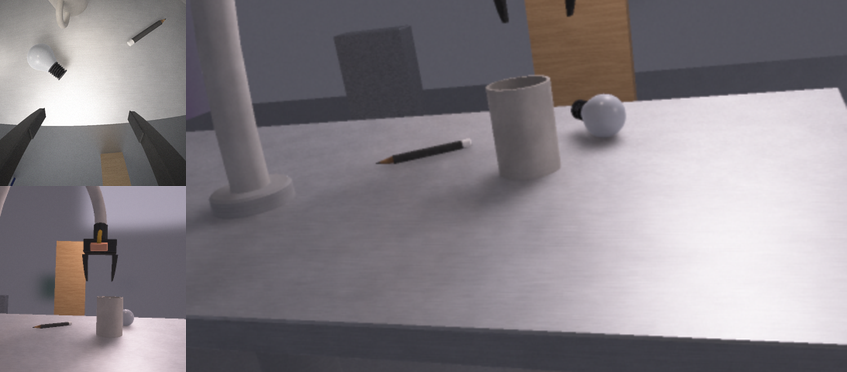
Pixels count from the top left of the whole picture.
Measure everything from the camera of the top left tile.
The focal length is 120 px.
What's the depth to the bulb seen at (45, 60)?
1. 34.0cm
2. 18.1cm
2. 18.1cm

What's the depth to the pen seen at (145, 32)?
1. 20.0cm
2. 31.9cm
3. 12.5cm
1. 20.0cm

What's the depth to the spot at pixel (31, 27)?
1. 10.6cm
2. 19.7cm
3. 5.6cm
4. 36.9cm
2. 19.7cm

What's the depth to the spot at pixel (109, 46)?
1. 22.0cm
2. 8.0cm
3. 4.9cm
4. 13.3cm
1. 22.0cm

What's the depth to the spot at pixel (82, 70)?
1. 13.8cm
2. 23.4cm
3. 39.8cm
2. 23.4cm

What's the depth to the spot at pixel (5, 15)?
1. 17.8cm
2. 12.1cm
1. 17.8cm

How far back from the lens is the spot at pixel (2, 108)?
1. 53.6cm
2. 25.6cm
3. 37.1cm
2. 25.6cm

